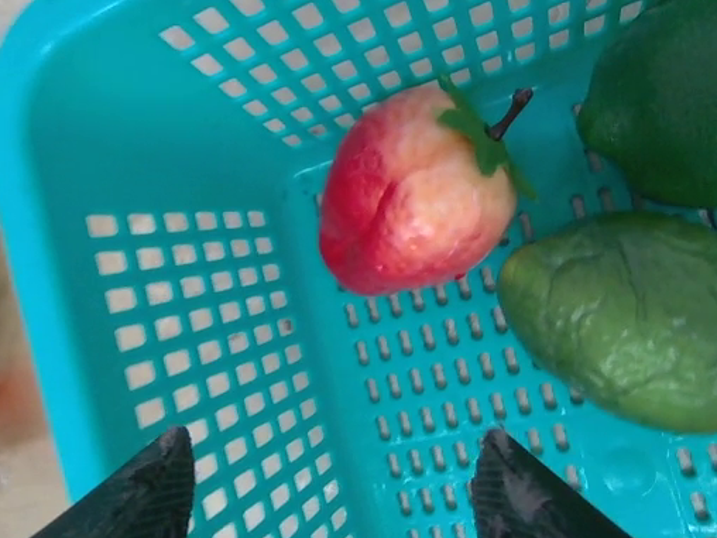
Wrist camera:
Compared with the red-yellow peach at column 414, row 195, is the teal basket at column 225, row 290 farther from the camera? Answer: Yes.
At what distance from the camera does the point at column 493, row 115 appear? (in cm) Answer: Roughly 20.2 centimeters.
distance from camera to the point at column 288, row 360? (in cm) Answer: Roughly 20.4 centimeters.
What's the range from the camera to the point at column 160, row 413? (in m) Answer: Roughly 0.150 meters.
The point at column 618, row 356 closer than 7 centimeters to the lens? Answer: No.
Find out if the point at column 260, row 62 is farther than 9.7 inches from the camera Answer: No.
